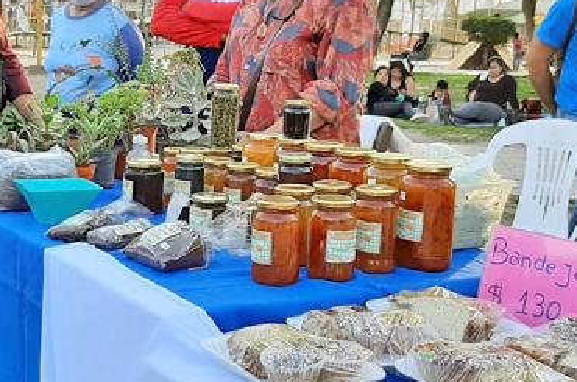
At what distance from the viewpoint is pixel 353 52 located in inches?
112

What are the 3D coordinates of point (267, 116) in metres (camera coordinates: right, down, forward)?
(-0.07, -0.25, 3.07)

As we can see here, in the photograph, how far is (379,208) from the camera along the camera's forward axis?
2.01 m

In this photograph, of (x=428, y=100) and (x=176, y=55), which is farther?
(x=428, y=100)

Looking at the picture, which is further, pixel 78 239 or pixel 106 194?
pixel 106 194

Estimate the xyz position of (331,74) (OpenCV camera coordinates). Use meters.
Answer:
(0.13, -0.35, 2.85)

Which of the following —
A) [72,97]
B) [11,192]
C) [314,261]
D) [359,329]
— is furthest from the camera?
[72,97]

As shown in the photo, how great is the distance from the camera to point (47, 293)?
81.6 inches

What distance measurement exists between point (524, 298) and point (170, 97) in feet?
4.70

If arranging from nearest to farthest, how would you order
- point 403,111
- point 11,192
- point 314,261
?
point 314,261
point 11,192
point 403,111

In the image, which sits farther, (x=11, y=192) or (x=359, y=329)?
(x=11, y=192)

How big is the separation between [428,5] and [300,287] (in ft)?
123

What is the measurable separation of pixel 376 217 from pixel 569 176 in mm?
1929

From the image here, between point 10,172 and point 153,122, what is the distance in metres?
0.57

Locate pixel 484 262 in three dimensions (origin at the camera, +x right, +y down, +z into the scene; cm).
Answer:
(43, 16, 211)

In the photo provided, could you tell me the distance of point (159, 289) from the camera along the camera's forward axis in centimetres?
184

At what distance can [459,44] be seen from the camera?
3597 centimetres

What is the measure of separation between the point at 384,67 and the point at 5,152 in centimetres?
1227

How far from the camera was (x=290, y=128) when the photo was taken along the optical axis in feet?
8.22

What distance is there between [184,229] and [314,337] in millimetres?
562

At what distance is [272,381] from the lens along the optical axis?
146 cm

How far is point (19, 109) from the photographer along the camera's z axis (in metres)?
3.21

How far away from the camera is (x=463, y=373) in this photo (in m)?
1.47
